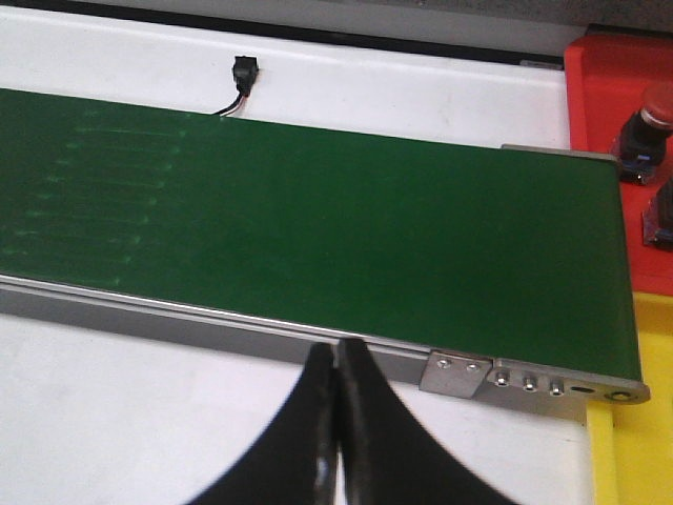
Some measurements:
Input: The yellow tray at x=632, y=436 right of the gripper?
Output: yes
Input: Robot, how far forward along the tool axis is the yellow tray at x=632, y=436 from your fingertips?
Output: 155 mm
